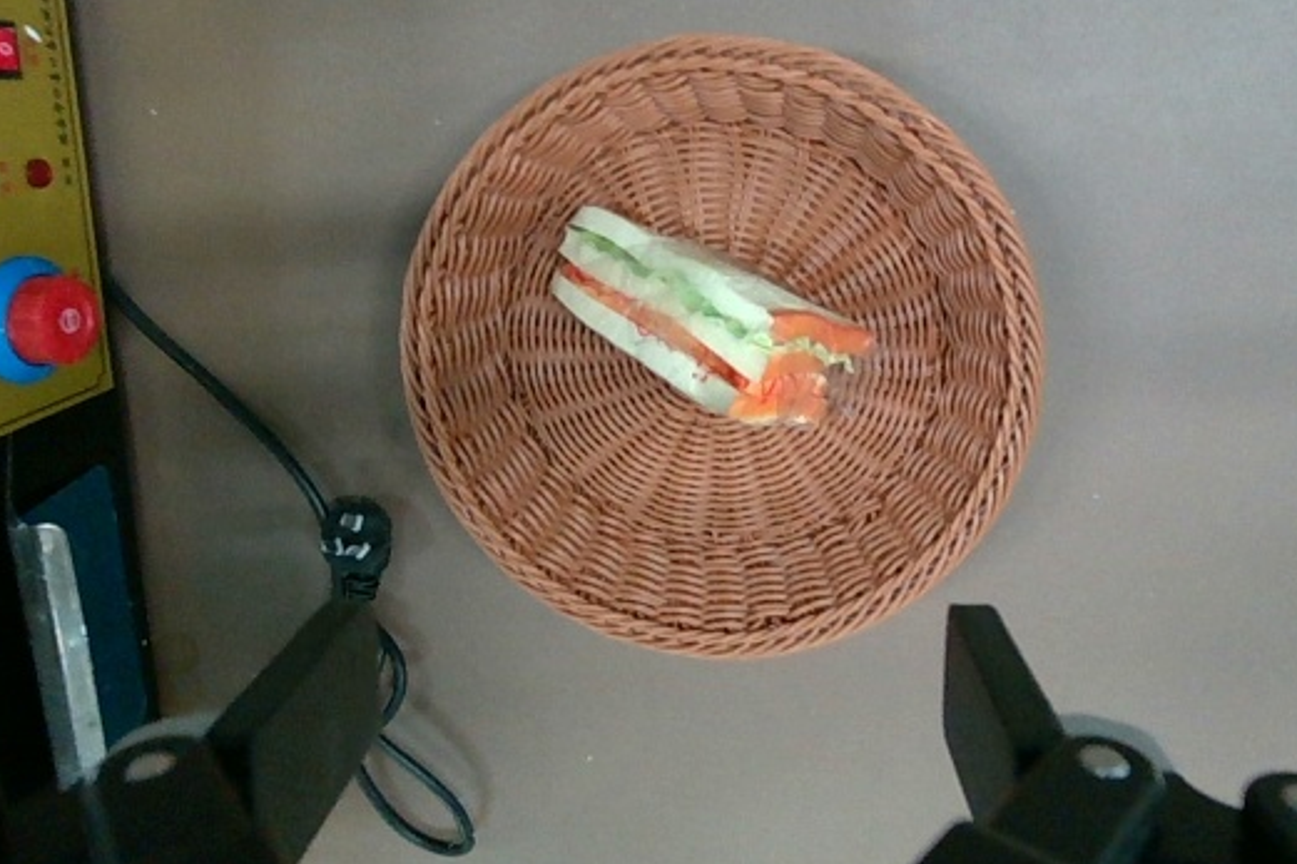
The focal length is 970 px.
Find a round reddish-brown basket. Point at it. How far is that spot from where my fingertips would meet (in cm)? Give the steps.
Where the fingertips would meet: pixel (669, 618), depth ≈ 16.3 cm
Round reddish-brown basket: pixel (449, 422), depth ≈ 46.3 cm
Ahead = object depth − fingertip depth = 46.3 − 16.3 = 30.0 cm
Right of the fingertips ≈ -12.8 cm
Down from the fingertips ≈ 0.2 cm
Straight-line distance = √(ahead² + right² + down²) = √(30.0² + (-12.8)² + 0.2²) = 32.6 cm
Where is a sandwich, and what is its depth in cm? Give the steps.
Position in the image: (698, 324)
Edge pixels: (670, 383), (730, 263)
Apparent span = √((730 − 670)² + (383 − 263)²) = 134 px
Real span ≈ 5.5 cm
Depth = focal length × real span ÷ apparent span = 970 × 5.5 ÷ 134 = 39.8 cm
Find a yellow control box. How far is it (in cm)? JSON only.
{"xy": [13, 175], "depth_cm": 42.7}
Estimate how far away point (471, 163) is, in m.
0.429
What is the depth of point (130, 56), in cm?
48.1
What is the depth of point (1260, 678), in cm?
51.9
